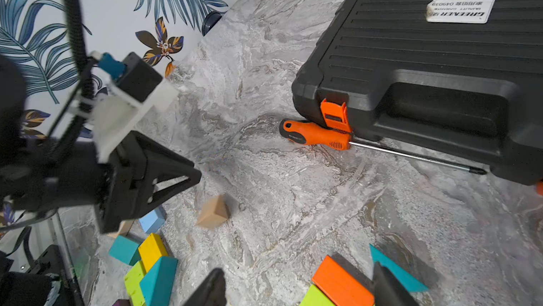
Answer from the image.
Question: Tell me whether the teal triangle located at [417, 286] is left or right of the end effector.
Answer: right

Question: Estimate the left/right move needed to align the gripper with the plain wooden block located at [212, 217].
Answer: left: 12.6cm

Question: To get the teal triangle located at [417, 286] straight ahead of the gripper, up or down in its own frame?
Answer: down

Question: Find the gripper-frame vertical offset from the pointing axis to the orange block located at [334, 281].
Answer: down: 13.8cm

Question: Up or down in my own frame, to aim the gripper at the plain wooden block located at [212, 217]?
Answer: down

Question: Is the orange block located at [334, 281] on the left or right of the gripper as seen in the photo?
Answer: right

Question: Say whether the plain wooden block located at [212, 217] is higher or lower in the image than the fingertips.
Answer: higher

